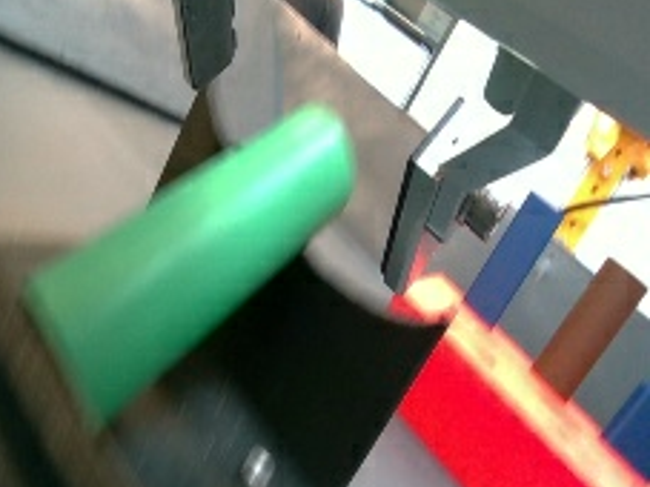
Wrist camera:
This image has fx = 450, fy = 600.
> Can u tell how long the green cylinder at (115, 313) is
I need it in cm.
roughly 9.9 centimetres
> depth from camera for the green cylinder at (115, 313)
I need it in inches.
roughly 3.9 inches
